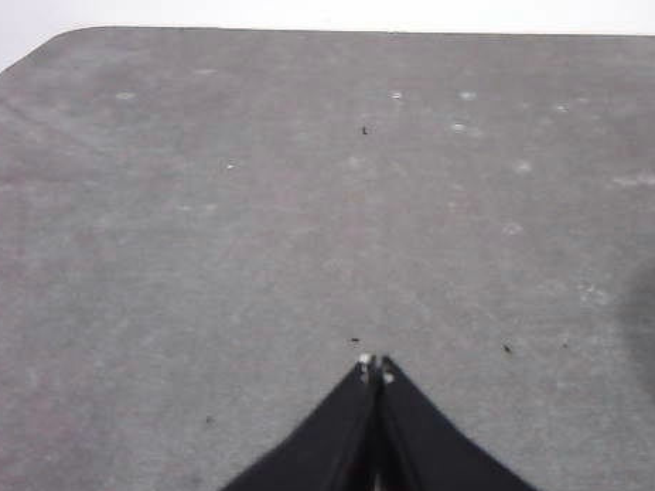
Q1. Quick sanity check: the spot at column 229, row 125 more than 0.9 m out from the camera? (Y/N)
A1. N

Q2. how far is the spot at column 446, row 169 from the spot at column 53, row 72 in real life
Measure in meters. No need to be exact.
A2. They're about 0.40 m apart.

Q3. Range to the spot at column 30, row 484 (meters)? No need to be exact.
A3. The spot at column 30, row 484 sits about 0.25 m away.

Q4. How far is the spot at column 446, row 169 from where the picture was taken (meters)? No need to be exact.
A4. It's roughly 0.46 m from the lens.

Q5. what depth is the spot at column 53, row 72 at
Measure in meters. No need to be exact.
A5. Estimated at 0.63 m.

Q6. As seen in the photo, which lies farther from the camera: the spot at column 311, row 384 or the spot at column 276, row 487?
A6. The spot at column 311, row 384, by depth.

